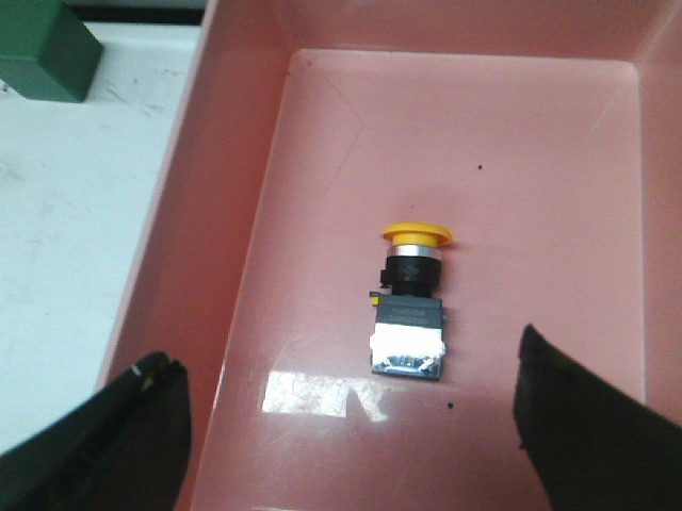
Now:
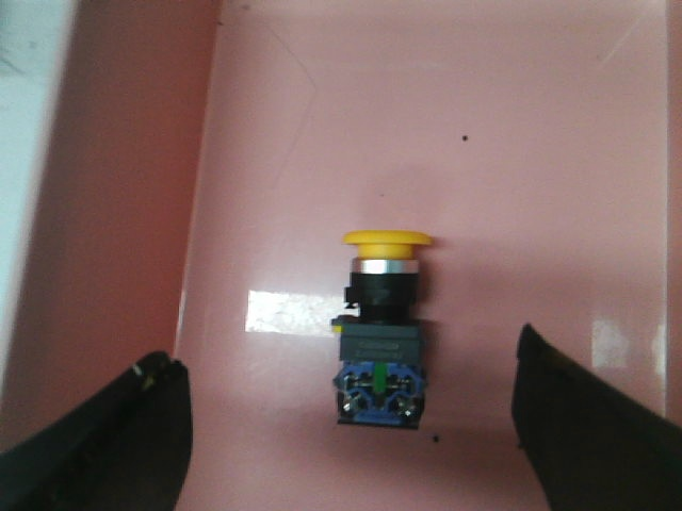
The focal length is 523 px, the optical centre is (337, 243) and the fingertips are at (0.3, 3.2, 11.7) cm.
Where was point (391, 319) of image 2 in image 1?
[419, 294]
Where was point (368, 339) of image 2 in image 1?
[400, 307]
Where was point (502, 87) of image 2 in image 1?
[510, 132]
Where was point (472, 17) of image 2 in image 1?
[487, 81]
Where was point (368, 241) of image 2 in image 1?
[402, 229]
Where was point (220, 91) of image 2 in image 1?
[284, 122]
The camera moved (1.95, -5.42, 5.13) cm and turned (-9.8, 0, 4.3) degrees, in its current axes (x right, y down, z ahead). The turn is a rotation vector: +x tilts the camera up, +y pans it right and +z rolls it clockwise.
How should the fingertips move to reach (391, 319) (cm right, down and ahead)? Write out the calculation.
Match in image 1: (419, 294)
Lens distortion: small
With the camera's turn undone = (419, 294) rotated by (9.8, 0, -4.3) degrees = (419, 198)
Parallax in y = 198 − 319 = -121 px
Pixels from centre = 198 − 243 = -45 px
Depth = (focal length × move down − pixels from centre × move ahead) / parallax = (523 × (-5.42) − (-45) × 5.13) / (-121) = (-2834.66 − (-230.85)) / (-121) = -2603.81 / (-121) = 21.5 cm
Right of the camera = (x − centre x) × depth / focal length = (391 − 337) × 21.5 / 523 = 2.2 cm
Down from the camera = (y − centre y) × depth / focal length = (319 − 243) × 21.5 / 523 = 3.1 cm
Offset = (right, down, depth) − fingertips = (2.2, 3.1, 21.5) − (0.3, 3.2, 11.7) = (1.9, -0.1, 9.8) cm
Would the fingertips close on that exact spot? no
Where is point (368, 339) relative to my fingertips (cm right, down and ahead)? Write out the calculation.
Match in image 1: (400, 307)
Lens distortion: small
With the camera's turn undone = (400, 307) rotated by (9.8, 0, -4.3) degrees = (401, 212)
Parallax in y = 212 − 339 = -127 px
Pixels from centre = 212 − 243 = -31 px
Depth = (focal length × move down − pixels from centre × move ahead) / parallax = (523 × (-5.42) − (-31) × 5.13) / (-127) = (-2834.66 − (-159.03)) / (-127) = -2675.63 / (-127) = 21.1 cm
Right of the camera = (x − centre x) × depth / focal length = (368 − 337) × 21.1 / 523 = 1.3 cm
Down from the camera = (y − centre y) × depth / focal length = (339 − 243) × 21.1 / 523 = 3.9 cm
Offset = (right, down, depth) − fingertips = (1.3, 3.9, 21.1) − (0.3, 3.2, 11.7) = (1.0, 0.7, 9.4) cm
Would the fingertips close on that exact spot? no
